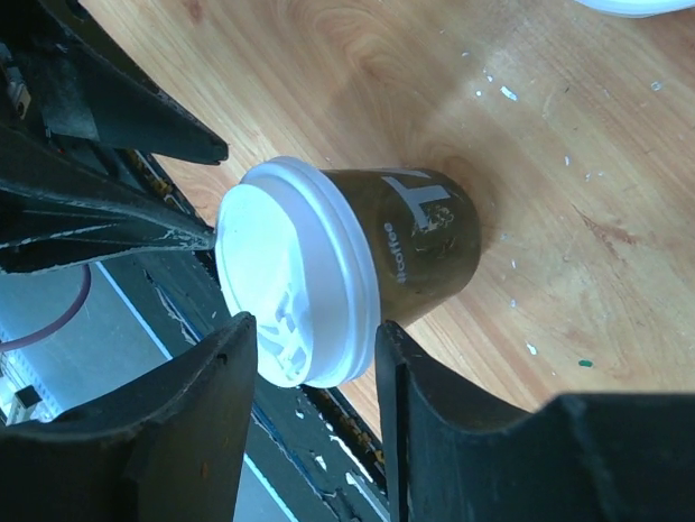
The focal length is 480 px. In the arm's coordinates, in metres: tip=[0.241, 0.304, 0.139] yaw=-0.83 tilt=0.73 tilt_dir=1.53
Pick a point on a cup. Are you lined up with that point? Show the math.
Cup: at (350, 244)
Spot straight below the gripper: (323, 318)
Error right in the image ~ 0.001 m
Error up in the image ~ 0.021 m
Image right, in the arm's axes = (cos(yaw), sin(yaw)) = (cos(-0.83), sin(-0.83)) = (0.675, -0.738)
Image up, in the arm's axes = (-sin(yaw), cos(yaw)) = (0.738, 0.675)
Move = error right * image right + error up * image up = 0.001 * (0.675, -0.738) + 0.021 * (0.738, 0.675) = (0.016, 0.013) m
Target = tip + move = (0.241, 0.304) + (0.016, 0.013) = (0.257, 0.317) m
Distance to move = sqrt(0.016**2 + 0.013**2) = 0.021 m
Lined up (within 0.02 m)? 0.021 >= 0.02, so no
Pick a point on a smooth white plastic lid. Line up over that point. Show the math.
Smooth white plastic lid: at (294, 255)
Spot straight below the gripper: (323, 318)
Error right in the image ~ -0.012 m
Error up in the image ~ 0.018 m
Image right, in the arm's axes = (cos(yaw), sin(yaw)) = (cos(-0.83), sin(-0.83)) = (0.675, -0.738)
Image up, in the arm's axes = (-sin(yaw), cos(yaw)) = (0.738, 0.675)
Move = error right * image right + error up * image up = -0.012 * (0.675, -0.738) + 0.018 * (0.738, 0.675) = (0.005, 0.021) m
Target = tip + move = (0.241, 0.304) + (0.005, 0.021) = (0.246, 0.325) m
Distance to move = sqrt(0.005**2 + 0.021**2) = 0.022 m
Already lined up (within 0.02 m)? 0.022 >= 0.02, so no
